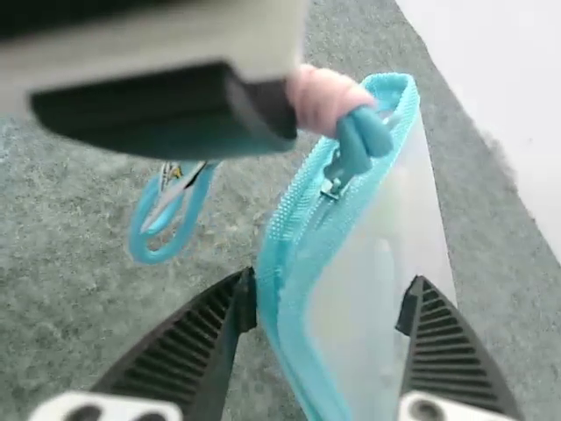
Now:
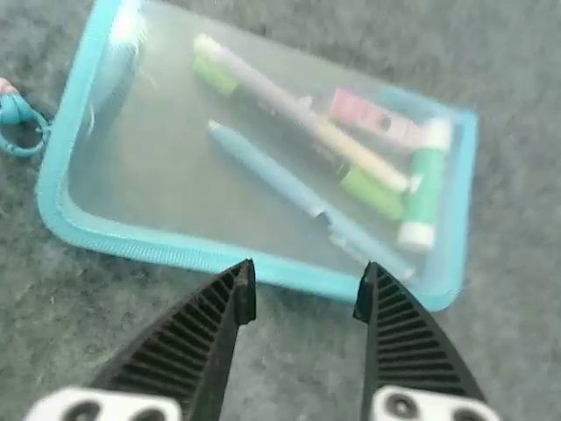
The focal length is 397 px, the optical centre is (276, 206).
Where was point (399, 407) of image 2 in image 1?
on the gripper
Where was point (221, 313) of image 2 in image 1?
on the gripper
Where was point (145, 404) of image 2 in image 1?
on the gripper
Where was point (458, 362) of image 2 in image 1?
on the gripper
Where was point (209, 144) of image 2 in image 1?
hidden
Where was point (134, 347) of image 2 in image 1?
on the gripper
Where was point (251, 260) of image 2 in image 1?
on the gripper
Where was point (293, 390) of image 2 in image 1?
out of view
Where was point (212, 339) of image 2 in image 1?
on the gripper
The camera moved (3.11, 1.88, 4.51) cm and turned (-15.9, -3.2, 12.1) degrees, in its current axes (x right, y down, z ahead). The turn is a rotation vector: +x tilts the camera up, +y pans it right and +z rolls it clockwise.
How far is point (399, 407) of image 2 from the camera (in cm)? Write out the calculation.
Same point in image 1: it moves with the camera, so can't triangulate
Estimated depth ≈ 7.3 cm
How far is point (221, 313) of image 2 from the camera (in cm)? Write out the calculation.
Same point in image 1: it moves with the camera, so can't triangulate
Estimated depth ≈ 10.6 cm
